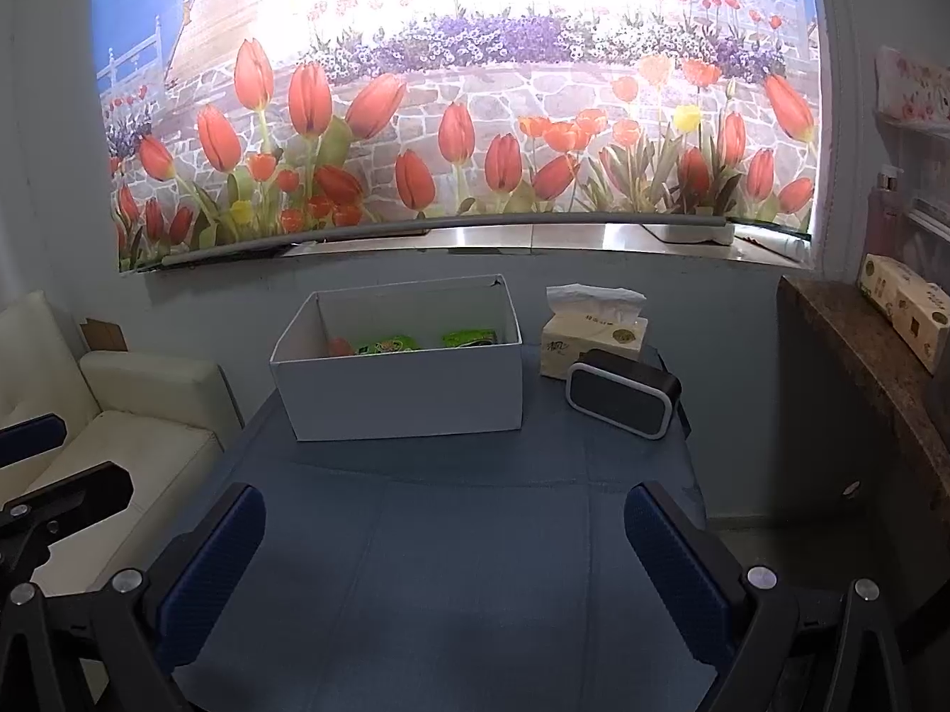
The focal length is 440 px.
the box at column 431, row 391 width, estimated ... 281 mm
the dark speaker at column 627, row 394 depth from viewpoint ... 469 mm
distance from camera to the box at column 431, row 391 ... 490 mm
